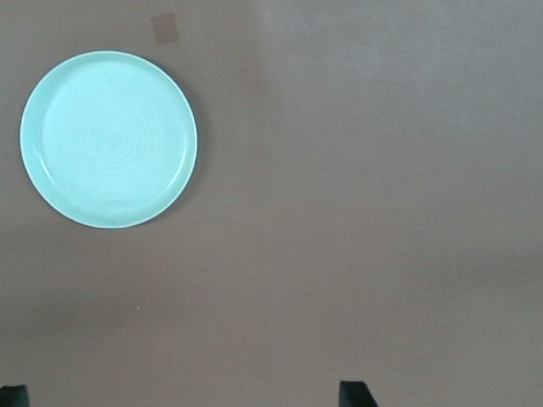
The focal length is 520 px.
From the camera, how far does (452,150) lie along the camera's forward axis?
0.58 metres

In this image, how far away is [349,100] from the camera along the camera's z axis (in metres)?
0.57

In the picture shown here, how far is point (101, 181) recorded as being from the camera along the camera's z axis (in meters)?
0.55

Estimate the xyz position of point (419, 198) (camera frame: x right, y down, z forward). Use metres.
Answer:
(0.161, -0.005, 0.592)

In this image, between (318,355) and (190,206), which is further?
(318,355)

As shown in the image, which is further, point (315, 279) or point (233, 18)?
point (315, 279)

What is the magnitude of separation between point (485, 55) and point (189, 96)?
31.6 cm

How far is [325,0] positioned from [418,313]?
1.185 ft

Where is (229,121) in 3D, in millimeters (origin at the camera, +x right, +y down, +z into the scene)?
(-45, -87, 557)

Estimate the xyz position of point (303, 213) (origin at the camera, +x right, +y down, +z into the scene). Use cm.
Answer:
(3.4, 1.1, 58.3)

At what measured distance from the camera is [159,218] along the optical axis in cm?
56.7

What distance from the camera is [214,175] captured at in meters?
0.56

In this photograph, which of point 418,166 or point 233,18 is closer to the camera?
point 233,18

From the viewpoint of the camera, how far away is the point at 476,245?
609mm

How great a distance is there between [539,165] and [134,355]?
1.636 feet

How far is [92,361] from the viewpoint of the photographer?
0.59 metres

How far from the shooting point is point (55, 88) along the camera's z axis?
52.8 cm

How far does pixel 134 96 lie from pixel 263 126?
14.1cm

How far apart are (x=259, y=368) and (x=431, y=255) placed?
0.770 feet

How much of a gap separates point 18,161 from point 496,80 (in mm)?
519

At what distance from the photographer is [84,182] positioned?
54.9 cm
